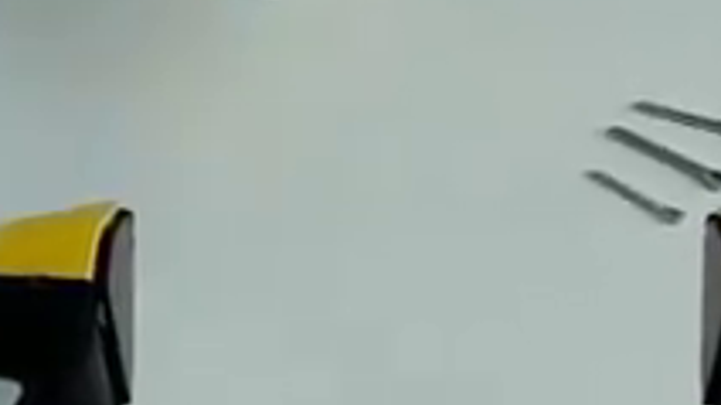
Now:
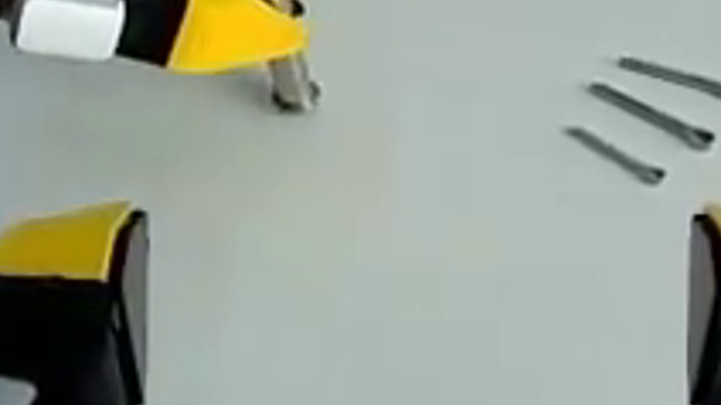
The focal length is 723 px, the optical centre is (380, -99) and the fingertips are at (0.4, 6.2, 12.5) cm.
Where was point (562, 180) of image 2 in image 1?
[579, 221]
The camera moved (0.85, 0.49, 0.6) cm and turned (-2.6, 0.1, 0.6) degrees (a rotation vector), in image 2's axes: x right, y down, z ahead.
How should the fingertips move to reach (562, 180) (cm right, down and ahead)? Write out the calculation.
In image 1: (579, 221)
Lens distortion: too large to triangulate
Depth ≈ 22.7 cm
Right of the camera ≈ 6.2 cm
Down from the camera ≈ 9.5 cm
From the fingertips = (right, down, depth) - fingertips = (6.2, 9.5, 22.7) - (0.4, 6.2, 12.5) = (5.8, 3.3, 10.2) cm
If I closed now, would that point be between the fingertips? no
